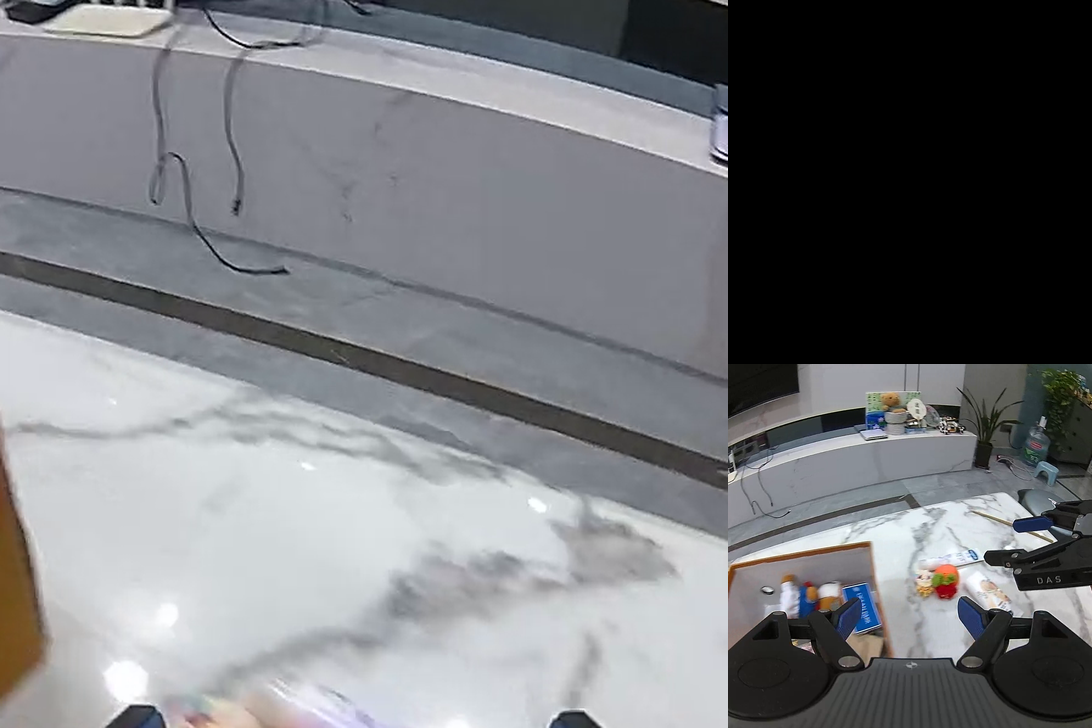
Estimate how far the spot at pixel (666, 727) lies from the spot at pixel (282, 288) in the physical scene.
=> 1.09 meters
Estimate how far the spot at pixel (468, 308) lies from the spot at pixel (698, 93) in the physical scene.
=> 0.55 meters
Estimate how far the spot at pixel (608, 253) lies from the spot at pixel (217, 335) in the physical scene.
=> 0.55 meters
